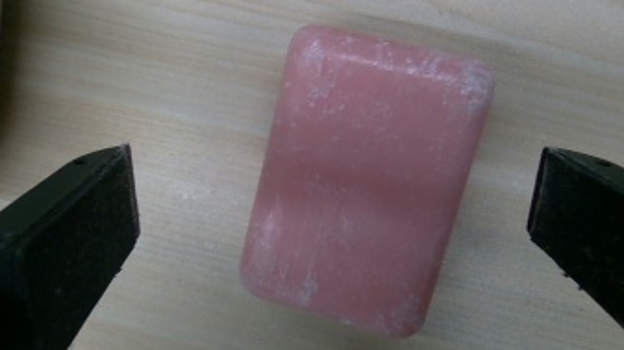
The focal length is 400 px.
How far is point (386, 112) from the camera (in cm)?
9.9
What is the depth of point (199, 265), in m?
0.147
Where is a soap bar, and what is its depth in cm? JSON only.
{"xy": [367, 180], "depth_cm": 10.2}
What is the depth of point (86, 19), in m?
0.145
